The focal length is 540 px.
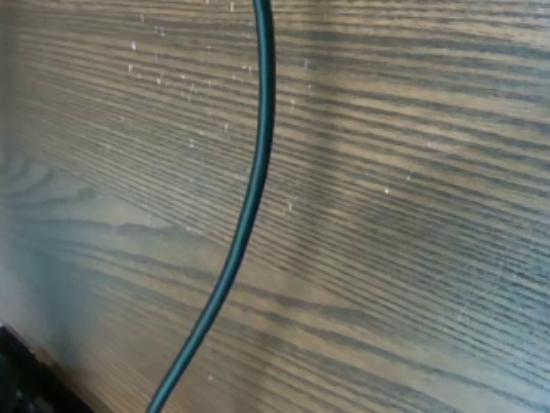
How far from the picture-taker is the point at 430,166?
146mm

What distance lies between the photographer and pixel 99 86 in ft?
0.844

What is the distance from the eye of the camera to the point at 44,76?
296mm

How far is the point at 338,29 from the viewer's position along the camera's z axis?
6.00 inches

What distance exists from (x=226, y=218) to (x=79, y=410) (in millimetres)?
286

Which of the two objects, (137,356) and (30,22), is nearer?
(30,22)

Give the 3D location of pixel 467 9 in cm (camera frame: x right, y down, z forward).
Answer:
(4.5, -4.6, 12.4)

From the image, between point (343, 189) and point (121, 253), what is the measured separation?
16.9 centimetres

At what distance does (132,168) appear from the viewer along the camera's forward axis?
10.27 inches

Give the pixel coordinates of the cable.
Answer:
[261, 156]

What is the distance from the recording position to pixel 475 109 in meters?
0.131

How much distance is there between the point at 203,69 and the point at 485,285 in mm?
123

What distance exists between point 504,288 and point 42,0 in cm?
24.8

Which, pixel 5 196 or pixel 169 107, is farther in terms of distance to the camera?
pixel 5 196

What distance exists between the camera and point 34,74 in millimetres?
304

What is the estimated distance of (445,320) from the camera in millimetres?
159

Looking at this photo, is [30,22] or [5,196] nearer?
[30,22]

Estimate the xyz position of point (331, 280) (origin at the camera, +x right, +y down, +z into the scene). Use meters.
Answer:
(0.020, 0.025, 0.188)
